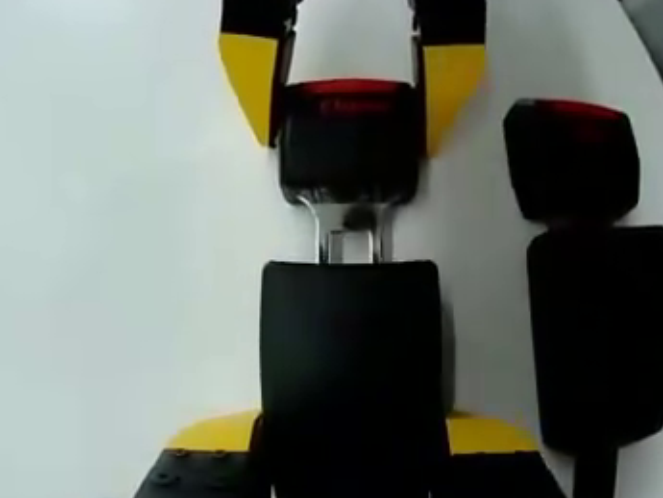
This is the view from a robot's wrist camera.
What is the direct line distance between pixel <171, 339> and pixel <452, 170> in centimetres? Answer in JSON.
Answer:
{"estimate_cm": 12.4}
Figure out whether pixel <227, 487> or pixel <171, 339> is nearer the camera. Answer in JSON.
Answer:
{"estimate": "pixel <227, 487>"}
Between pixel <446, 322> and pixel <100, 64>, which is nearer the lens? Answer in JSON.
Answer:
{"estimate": "pixel <446, 322>"}
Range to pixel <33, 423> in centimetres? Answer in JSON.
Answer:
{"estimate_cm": 12.9}
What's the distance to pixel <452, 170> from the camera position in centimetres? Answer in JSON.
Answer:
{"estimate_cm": 15.1}
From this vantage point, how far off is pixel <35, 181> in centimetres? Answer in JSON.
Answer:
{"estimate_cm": 16.3}
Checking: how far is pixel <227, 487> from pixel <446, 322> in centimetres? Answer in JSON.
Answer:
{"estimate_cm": 9.2}
